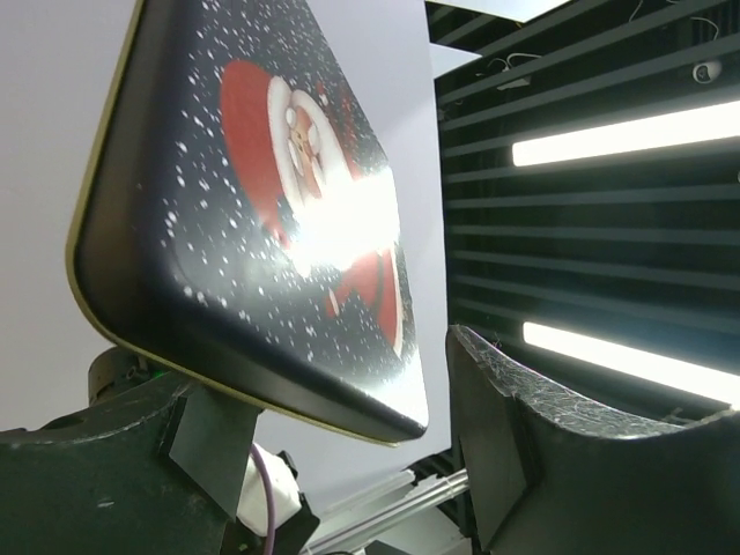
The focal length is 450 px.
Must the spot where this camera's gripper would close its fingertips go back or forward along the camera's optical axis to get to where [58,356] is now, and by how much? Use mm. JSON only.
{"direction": "forward", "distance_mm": 511}

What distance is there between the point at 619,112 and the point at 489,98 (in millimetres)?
857

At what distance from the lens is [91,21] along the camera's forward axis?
25.18 inches

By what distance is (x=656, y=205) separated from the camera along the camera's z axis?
208.6 centimetres

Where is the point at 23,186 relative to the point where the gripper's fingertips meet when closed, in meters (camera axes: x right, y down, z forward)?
(-0.480, -0.151, 0.472)

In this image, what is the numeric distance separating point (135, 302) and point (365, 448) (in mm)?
985

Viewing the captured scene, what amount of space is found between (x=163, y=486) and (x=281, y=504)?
420 millimetres

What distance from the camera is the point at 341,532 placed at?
0.911m

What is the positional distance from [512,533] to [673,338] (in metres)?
2.470

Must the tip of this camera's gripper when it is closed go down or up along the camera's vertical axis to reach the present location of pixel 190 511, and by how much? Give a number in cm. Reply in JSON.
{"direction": "down", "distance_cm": 2.8}

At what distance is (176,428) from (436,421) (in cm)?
105.8

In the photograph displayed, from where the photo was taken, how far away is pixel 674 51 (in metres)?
1.857

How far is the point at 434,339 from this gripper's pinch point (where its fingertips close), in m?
0.903

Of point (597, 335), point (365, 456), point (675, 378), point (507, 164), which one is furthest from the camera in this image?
point (507, 164)

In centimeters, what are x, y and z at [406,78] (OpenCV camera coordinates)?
(6.7, -41.7, 91.1)

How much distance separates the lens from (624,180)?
7.178ft

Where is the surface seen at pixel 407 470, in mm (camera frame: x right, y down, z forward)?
(80, 434, 1053)

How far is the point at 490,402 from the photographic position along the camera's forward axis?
3.67 inches

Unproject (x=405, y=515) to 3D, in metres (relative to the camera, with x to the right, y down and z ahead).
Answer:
(0.068, 0.493, 0.960)

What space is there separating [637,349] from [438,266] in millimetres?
1609

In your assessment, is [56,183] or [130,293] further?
[56,183]

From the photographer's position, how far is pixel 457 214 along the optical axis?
3215mm

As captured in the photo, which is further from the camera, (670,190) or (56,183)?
(670,190)

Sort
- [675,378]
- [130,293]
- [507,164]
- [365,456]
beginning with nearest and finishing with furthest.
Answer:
1. [130,293]
2. [365,456]
3. [675,378]
4. [507,164]

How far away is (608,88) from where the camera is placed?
2.118m

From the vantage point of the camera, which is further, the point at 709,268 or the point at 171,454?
the point at 709,268

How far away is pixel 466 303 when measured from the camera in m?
3.285
